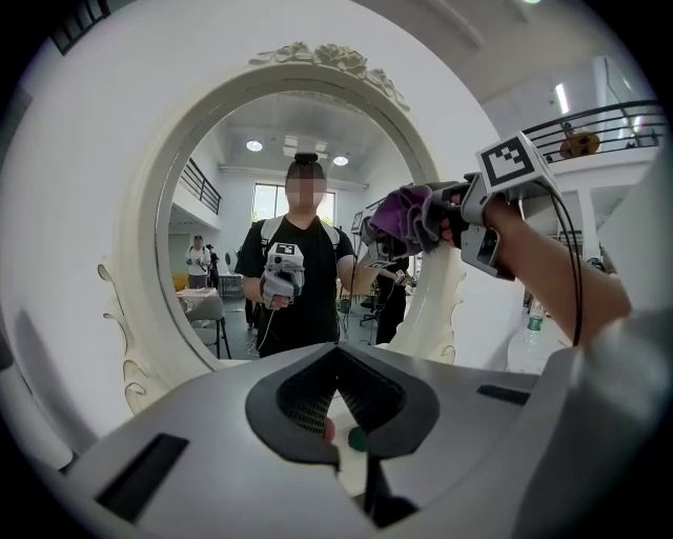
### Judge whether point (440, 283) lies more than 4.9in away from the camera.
yes

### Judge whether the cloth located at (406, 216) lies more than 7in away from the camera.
yes

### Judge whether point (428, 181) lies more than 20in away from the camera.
no

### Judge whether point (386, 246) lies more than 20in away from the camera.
no

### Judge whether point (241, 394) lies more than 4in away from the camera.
no

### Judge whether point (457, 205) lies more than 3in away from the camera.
yes

